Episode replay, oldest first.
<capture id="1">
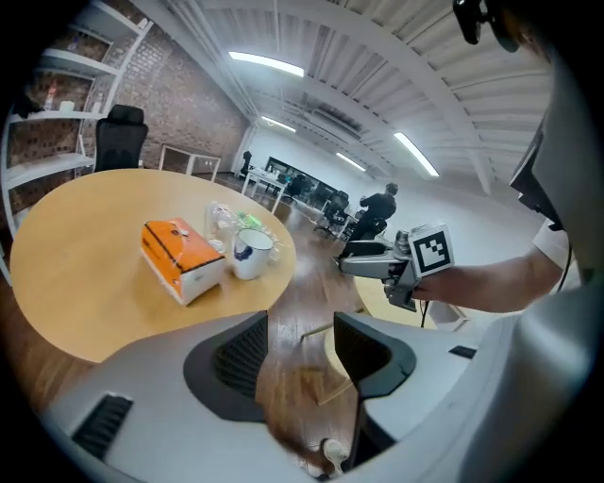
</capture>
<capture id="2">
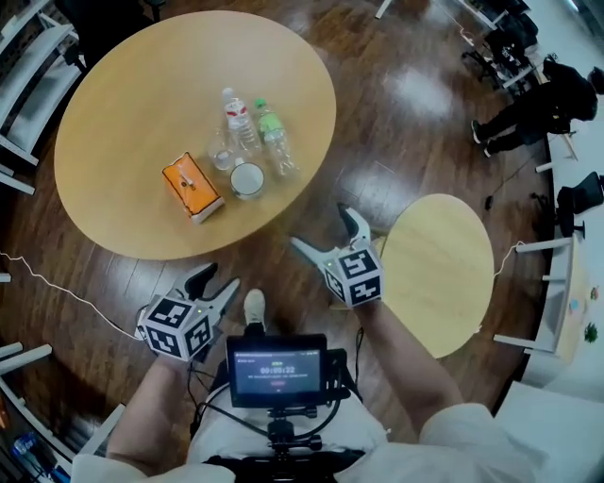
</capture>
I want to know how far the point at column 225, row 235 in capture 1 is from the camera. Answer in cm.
37
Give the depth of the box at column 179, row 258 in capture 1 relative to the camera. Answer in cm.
16
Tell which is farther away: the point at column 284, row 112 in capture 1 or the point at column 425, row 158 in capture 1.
point at column 284, row 112 in capture 1
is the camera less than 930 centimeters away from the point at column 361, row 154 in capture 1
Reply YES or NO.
YES
